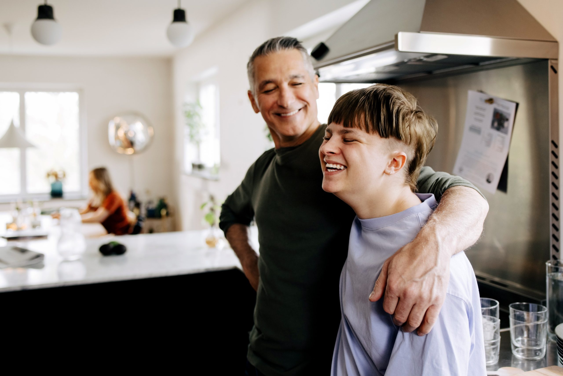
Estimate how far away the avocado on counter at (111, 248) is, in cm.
256.6
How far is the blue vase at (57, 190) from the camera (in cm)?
660.9
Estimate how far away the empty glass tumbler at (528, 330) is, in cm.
114.3
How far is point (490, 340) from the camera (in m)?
1.113
